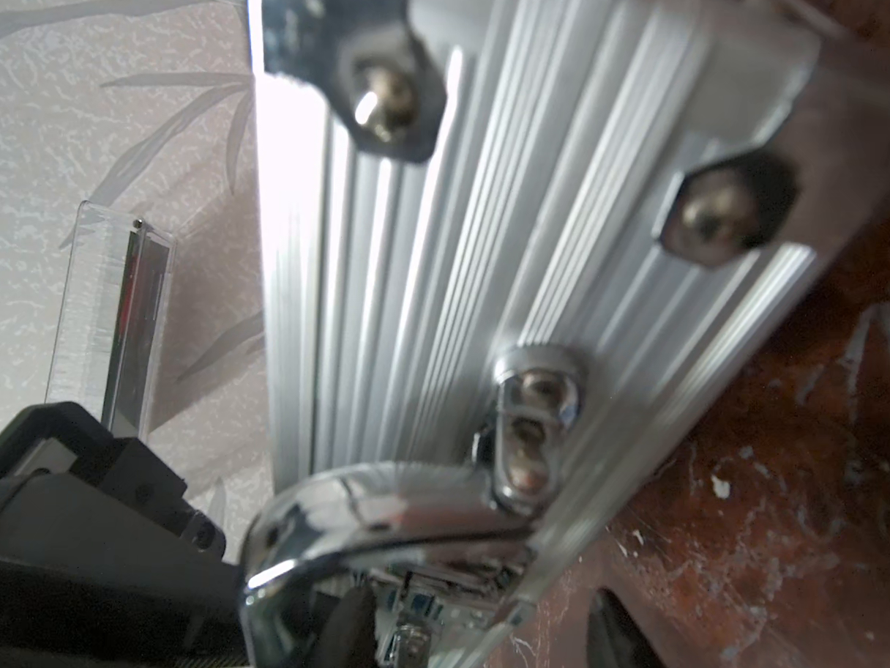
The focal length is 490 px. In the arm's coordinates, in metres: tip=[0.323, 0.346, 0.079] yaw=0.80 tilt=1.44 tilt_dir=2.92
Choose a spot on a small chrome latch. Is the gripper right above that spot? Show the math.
Small chrome latch: at (407, 653)
Spot straight below the gripper: (779, 615)
Offset right in the image ≈ -0.024 m
Offset up in the image ≈ -0.008 m
Image right, in the arm's axes = (cos(yaw), sin(yaw)) = (cos(0.80), sin(0.80)) = (0.697, 0.717)
Image up, in the arm's axes = (-sin(yaw), cos(yaw)) = (-0.717, 0.697)
Move = offset right × image right + offset up × image up = -0.024 × (0.697, 0.717) + (-0.008) × (-0.717, 0.697) = (-0.011, -0.023) m
New position = tip + move = (0.323, 0.346) + (-0.011, -0.023) = (0.312, 0.323) m
Distance to move = √((-0.011)² + (-0.023)²) = 0.025 m
Lined up (within 0.02 m)? 0.025 ≥ 0.02, so no
